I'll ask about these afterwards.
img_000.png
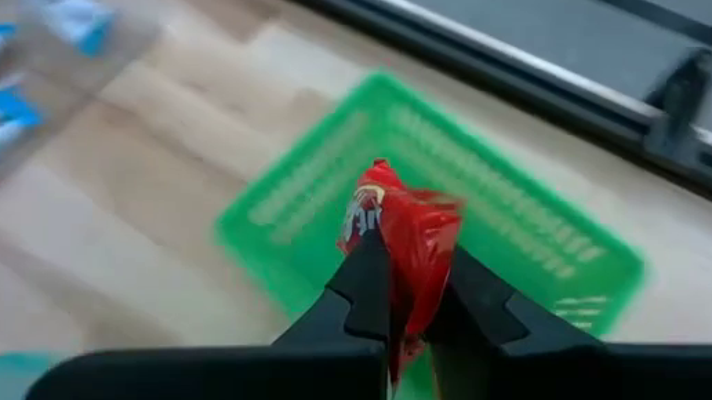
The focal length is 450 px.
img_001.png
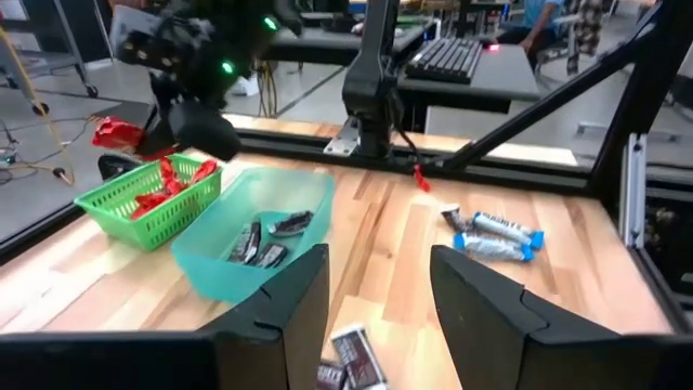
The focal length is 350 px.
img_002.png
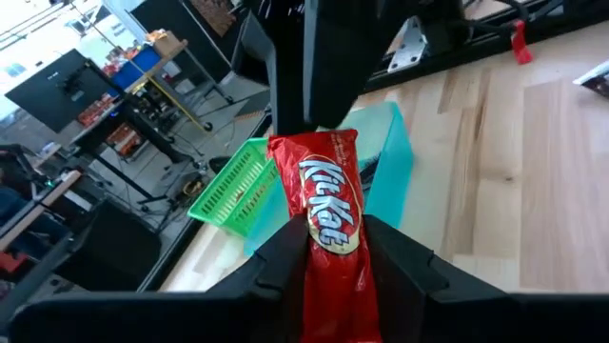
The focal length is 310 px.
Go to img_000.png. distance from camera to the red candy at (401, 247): 9.0cm
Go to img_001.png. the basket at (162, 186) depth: 52.3cm
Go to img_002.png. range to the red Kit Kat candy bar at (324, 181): 10.2cm
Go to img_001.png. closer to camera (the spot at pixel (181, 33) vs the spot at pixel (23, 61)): the spot at pixel (181, 33)
